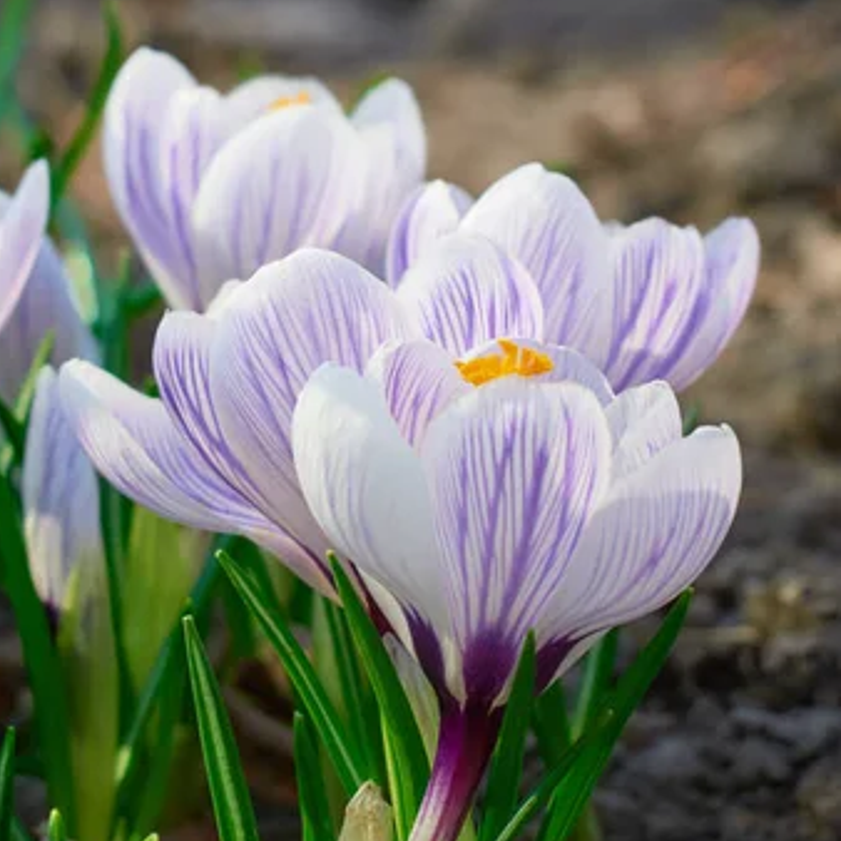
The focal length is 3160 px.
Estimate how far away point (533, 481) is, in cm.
35.8
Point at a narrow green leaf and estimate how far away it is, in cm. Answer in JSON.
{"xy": [230, 799], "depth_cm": 38.3}
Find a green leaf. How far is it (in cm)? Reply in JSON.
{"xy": [583, 787], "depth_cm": 38.7}
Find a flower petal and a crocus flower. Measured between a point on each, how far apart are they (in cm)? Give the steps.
Flower petal: at (511, 511), depth ≈ 35.8 cm
Crocus flower: at (506, 523), depth ≈ 35.9 cm
Offset across the image ≈ 0.2 cm
Depth offset = 35.9 − 35.8 = 0.1 cm
Straight-line distance = √(offset across the image² + depth offset²) = √(0.2² + 0.1²) = 0.2 cm
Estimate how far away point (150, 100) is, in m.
0.457
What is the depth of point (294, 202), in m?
0.438
